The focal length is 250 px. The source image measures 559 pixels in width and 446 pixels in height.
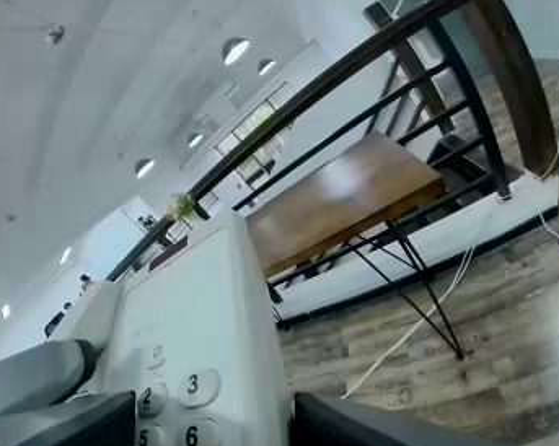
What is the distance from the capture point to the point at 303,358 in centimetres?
110.2

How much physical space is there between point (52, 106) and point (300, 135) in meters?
5.094

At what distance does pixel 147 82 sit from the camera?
5.365 m

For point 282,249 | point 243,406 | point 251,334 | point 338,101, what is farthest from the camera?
point 338,101

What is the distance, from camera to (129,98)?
539.2cm

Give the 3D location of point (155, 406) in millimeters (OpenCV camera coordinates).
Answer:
(-46, 71, 70)

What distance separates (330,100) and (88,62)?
4.696 m

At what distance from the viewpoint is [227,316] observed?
90mm

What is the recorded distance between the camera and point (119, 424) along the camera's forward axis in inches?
2.08

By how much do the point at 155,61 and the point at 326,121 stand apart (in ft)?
14.796

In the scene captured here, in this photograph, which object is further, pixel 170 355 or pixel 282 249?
pixel 282 249

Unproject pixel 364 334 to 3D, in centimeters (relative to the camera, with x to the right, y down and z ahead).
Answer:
(40.4, 48.5, 105.5)

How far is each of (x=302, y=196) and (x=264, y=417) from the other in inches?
50.43

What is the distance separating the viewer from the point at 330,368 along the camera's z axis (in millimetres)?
977

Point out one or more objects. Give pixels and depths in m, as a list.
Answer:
- table (349, 201): 0.916 m

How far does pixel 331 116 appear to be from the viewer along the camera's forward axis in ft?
10.405

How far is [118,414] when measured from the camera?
0.053 m

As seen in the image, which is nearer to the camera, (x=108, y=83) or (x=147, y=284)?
(x=147, y=284)
